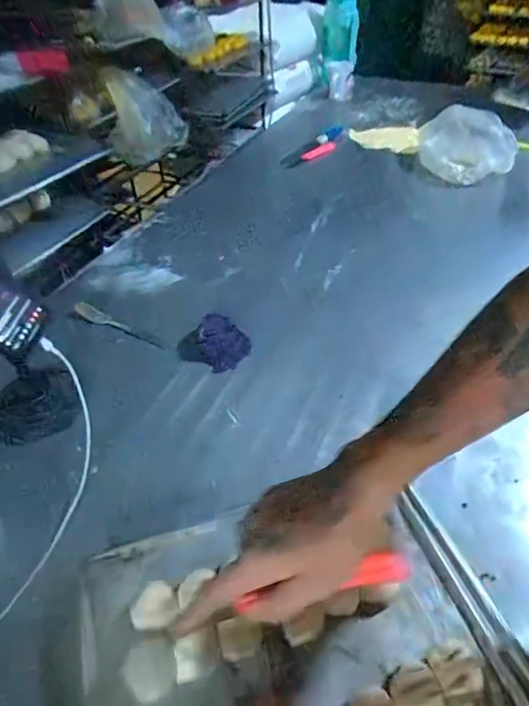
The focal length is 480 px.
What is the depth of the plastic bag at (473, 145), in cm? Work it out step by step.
Edges: (417, 145), (518, 145)
Real size ≈ 22.8 cm
Apparent size = 518 - 417 = 101 px
Distance from the camera = focal length · real size / apparent size = 480 · 22.8 / 101 = 108.4 cm
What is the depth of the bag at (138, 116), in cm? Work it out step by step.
Edges: (134, 72), (134, 166)
Real size ≈ 17.7 cm
Apparent size = 166 - 72 = 94 px
Distance from the camera = focal length · real size / apparent size = 480 · 17.7 / 94 = 90.4 cm
